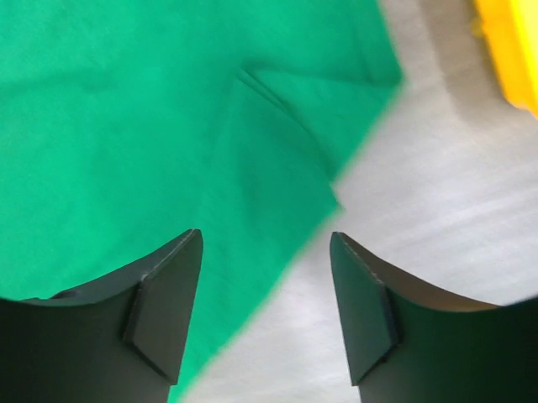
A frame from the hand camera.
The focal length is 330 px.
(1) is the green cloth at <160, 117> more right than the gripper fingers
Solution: No.
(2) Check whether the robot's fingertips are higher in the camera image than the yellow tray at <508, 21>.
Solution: No.
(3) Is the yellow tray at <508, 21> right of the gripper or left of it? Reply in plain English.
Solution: From the hand's current position, the yellow tray at <508, 21> is to the right.
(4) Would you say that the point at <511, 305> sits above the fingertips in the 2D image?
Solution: No.
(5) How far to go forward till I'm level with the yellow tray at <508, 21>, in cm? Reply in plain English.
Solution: The along-axis distance from the fingertips to the yellow tray at <508, 21> works out to 7.4 centimetres.
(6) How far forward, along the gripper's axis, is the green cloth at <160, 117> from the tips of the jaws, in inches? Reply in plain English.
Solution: Along the gripper's pointing direction, the green cloth at <160, 117> lies ahead of the fingertips by 4.5 inches.
